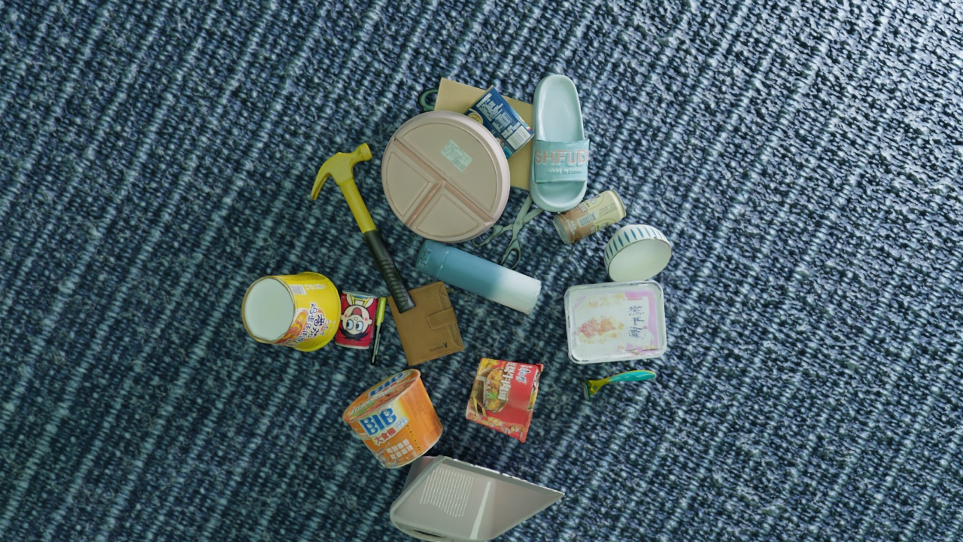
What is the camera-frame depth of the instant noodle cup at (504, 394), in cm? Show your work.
Opposite edges: (540, 363), (521, 442)
True size parallel to the image plane: about 13.9 cm
Size in the image = sqrt((540 - 521)^2 + (442 - 363)^2) = 81 px
Focal length: about 690 px
Distance = focal length * true size / size in the image = 690 * 13.9 / 81 = 118.4 cm
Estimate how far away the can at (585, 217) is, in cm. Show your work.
Opposite edges: (557, 232), (621, 201)
True size parallel to the image plane: about 12.6 cm
Size in the image = sqrt((621 - 557)^2 + (232 - 201)^2) = 71 px
Distance = focal length * true size / size in the image = 690 * 12.6 / 71 = 122.5 cm
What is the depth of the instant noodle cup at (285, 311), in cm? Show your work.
Opposite edges: (241, 311), (341, 311)
True size parallel to the image plane: about 16.6 cm
Size in the image = 341 - 241 = 100 px
Distance = focal length * true size / size in the image = 690 * 16.6 / 100 = 114.5 cm
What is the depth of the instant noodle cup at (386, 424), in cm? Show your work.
Opposite edges: (345, 423), (420, 372)
True size parallel to the image plane: about 15.3 cm
Size in the image = sqrt((420 - 345)^2 + (423 - 372)^2) = 91 px
Distance = focal length * true size / size in the image = 690 * 15.3 / 91 = 116.0 cm
